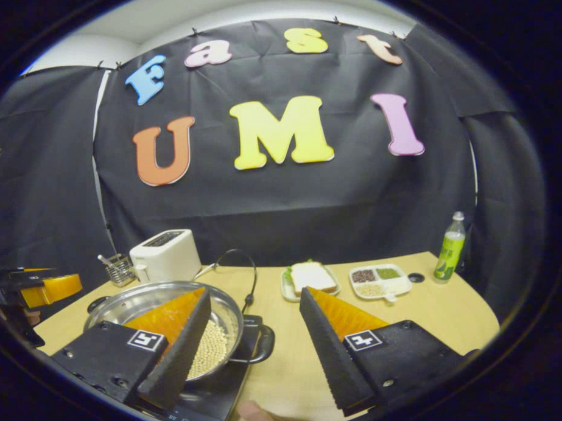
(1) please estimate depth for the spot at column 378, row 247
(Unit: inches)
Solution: 27.7 inches
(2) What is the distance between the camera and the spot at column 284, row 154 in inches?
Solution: 26.4 inches
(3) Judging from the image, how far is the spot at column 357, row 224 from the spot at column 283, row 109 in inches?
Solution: 21.9 inches
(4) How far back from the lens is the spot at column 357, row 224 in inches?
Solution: 27.2 inches
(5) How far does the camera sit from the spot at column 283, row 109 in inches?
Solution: 25.8 inches
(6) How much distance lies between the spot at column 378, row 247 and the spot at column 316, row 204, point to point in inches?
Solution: 12.9 inches
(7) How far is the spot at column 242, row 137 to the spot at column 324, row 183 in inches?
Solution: 13.8 inches
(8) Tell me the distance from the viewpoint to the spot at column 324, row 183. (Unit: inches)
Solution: 26.5 inches
